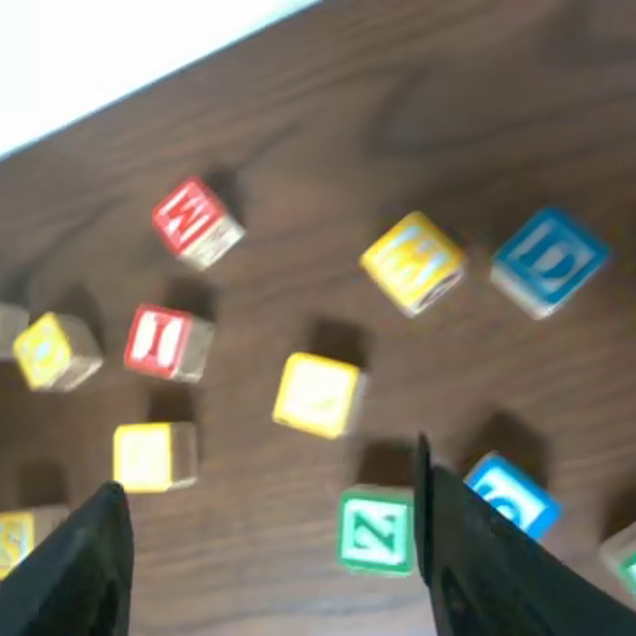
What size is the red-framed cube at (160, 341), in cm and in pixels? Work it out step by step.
Real span ≈ 3.9 cm
Edges: (131, 333), (206, 354)
Apparent span = sqrt((206 - 131)^2 + (354 - 333)^2) = 78 px
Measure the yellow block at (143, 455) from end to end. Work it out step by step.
Real span ≈ 3.1 cm
Edges: (143, 424), (143, 492)
Apparent span = 492 - 424 = 68 px
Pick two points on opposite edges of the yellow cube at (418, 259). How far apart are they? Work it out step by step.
Real span ≈ 3.3 cm
Edges: (385, 290), (444, 236)
Apparent span = sqrt((444 - 385)^2 + (290 - 236)^2) = 80 px
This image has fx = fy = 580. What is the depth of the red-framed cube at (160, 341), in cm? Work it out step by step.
Distance = focal length * real span / apparent span = 580 * 3.9 / 78 = 29.0 cm
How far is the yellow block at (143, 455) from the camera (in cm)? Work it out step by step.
Distance = focal length * real span / apparent span = 580 * 3.1 / 68 = 26.4 cm
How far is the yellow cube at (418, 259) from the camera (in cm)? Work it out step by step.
Distance = focal length * real span / apparent span = 580 * 3.3 / 80 = 23.9 cm
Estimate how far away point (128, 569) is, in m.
0.093
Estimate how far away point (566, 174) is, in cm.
25.6
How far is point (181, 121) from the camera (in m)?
0.335
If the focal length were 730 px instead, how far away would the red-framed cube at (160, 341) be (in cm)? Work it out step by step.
Distance = focal length * real span / apparent span = 730 * 3.9 / 78 = 36.5 cm
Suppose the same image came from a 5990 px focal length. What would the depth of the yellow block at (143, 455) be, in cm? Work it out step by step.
Distance = focal length * real span / apparent span = 5990 * 3.1 / 68 = 273.1 cm
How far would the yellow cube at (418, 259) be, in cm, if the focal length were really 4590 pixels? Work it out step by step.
Distance = focal length * real span / apparent span = 4590 * 3.3 / 80 = 189.3 cm
